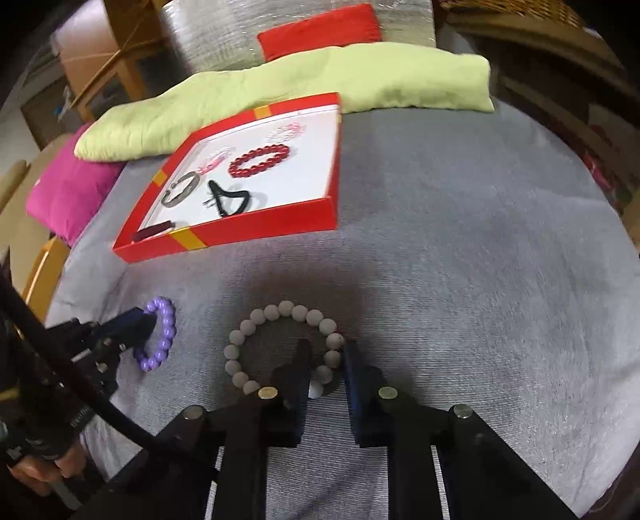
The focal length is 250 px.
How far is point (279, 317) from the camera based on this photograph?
14.6 cm

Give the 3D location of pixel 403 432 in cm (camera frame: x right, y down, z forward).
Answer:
(2.2, 4.2, 5.7)

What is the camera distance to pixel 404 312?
0.438 feet

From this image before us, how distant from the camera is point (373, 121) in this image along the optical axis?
27.9 cm

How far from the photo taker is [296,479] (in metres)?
0.098

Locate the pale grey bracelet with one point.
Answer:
(280, 344)

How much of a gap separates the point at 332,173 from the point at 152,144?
408mm

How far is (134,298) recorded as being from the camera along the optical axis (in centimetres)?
18.9

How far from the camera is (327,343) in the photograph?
0.128 metres

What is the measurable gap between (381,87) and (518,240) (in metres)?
0.288

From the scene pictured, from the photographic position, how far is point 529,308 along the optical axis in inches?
4.58

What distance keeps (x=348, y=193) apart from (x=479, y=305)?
0.134m

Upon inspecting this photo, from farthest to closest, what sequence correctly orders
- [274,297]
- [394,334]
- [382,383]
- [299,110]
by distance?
[299,110] → [274,297] → [394,334] → [382,383]

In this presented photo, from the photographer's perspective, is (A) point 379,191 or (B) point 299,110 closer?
(A) point 379,191

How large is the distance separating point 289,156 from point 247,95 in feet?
0.657

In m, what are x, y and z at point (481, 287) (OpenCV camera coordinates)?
(0.098, 0.003, 0.132)

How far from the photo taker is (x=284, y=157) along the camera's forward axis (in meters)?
0.234

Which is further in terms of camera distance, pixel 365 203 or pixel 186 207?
pixel 186 207
